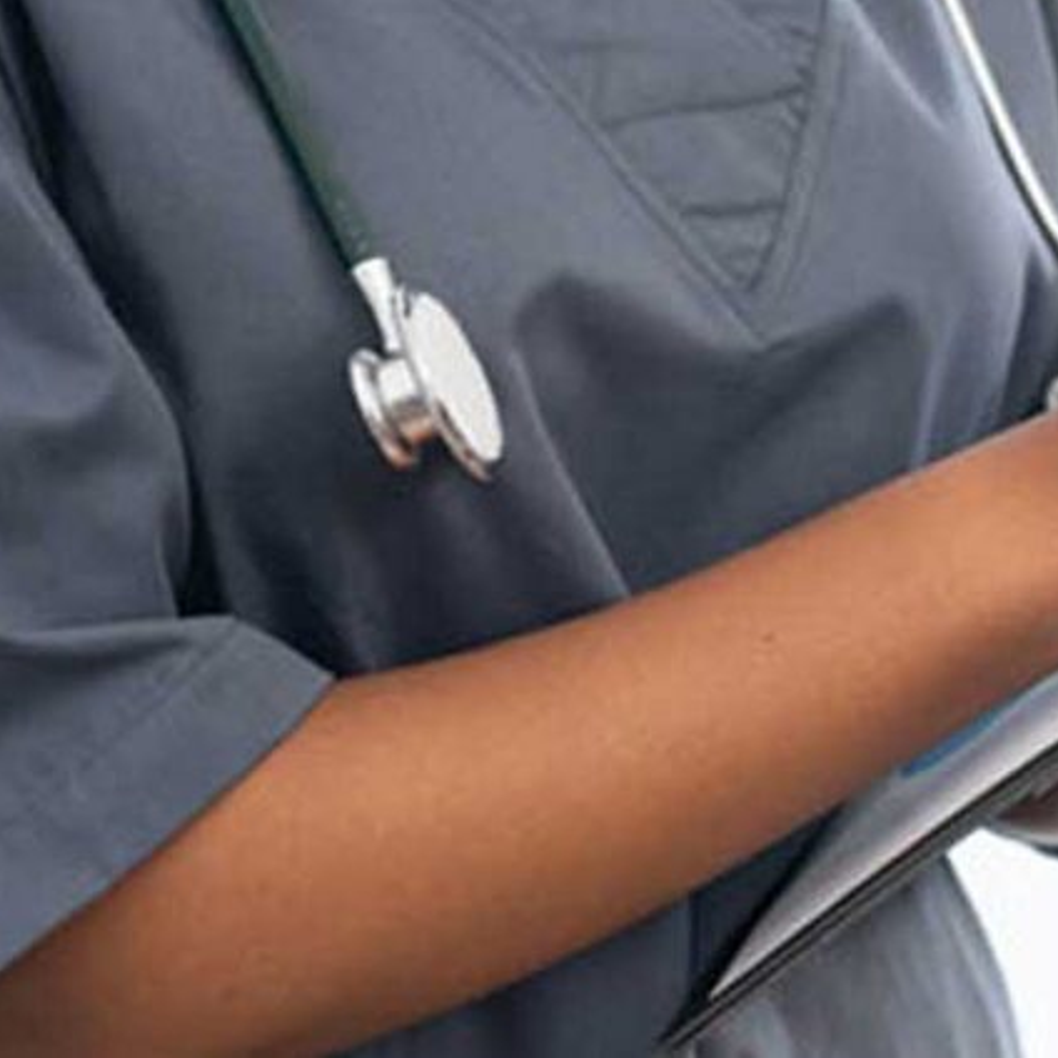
Query: Depth of the stethoscope chest piece at pixel x=422, y=380 from the viewer?
Result: around 1.6 m
